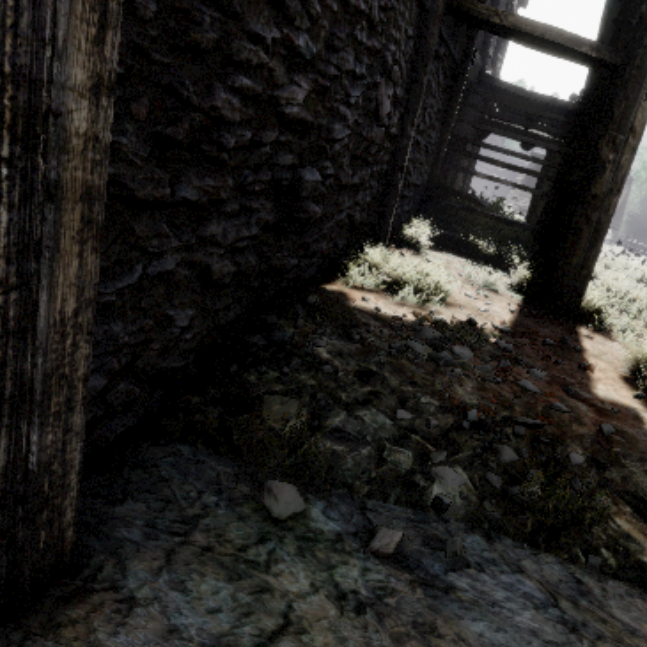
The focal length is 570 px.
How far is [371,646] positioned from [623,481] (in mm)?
1901

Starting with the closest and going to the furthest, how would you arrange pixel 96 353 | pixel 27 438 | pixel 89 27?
pixel 89 27 → pixel 27 438 → pixel 96 353

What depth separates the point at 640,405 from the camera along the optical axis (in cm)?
377

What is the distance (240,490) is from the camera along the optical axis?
236 cm

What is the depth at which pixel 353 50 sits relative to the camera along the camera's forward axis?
144 inches

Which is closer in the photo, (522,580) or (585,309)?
(522,580)

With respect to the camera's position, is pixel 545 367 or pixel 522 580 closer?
pixel 522 580

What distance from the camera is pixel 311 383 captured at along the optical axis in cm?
307

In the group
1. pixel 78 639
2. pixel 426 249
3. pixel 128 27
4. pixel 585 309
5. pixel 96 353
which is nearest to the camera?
pixel 78 639

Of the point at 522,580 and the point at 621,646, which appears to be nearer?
the point at 621,646

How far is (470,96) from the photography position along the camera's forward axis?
9643 millimetres

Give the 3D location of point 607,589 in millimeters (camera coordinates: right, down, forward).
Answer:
(1216, 1138, 2215)

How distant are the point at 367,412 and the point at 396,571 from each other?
3.40 ft

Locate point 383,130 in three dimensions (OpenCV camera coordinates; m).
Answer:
(0.54, -1.60, 4.83)

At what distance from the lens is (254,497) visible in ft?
7.68

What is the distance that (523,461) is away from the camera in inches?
111

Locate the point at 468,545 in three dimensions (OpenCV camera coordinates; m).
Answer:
(0.62, 0.94, 2.28)

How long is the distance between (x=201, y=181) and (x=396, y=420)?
148cm

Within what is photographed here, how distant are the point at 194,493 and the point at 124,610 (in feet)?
2.19

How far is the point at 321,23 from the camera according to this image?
3.09m

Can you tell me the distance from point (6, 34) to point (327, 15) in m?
2.35

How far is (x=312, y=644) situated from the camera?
1.62 m

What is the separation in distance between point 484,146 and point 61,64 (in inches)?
337
